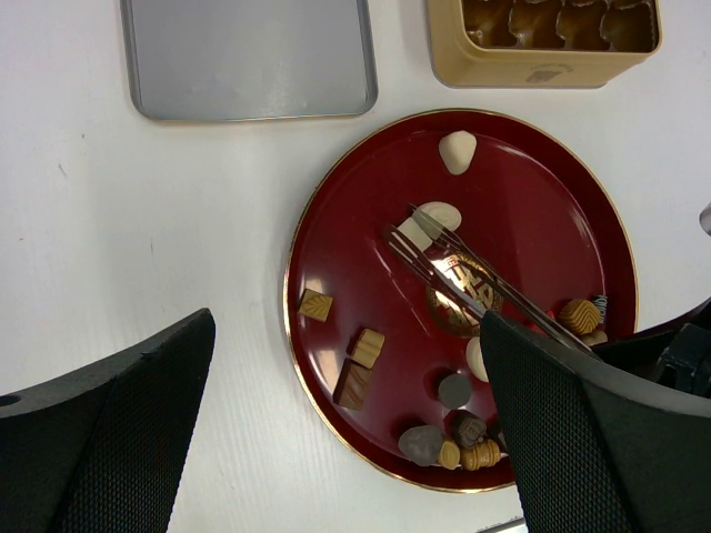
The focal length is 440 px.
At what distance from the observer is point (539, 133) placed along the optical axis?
0.360 metres

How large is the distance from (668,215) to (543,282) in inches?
6.06

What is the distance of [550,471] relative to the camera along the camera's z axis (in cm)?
9.9

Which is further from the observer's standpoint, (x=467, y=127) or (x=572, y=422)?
(x=467, y=127)

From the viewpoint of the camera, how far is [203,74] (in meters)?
0.331

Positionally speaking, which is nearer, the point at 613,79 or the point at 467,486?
the point at 467,486

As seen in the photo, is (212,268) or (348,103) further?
(348,103)

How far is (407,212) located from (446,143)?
0.065 metres

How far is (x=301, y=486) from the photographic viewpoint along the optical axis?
1.083 feet

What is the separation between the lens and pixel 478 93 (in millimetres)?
380

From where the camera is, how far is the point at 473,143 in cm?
35.6

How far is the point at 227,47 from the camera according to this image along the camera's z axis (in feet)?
1.100

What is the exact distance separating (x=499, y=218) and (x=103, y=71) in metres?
0.329

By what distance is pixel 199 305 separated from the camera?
12.68 inches

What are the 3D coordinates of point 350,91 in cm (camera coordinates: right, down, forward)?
(-0.5, -14.4, 35.3)

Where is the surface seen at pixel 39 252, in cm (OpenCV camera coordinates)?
(-22.2, -1.1, 30.2)

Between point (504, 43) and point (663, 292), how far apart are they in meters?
0.273
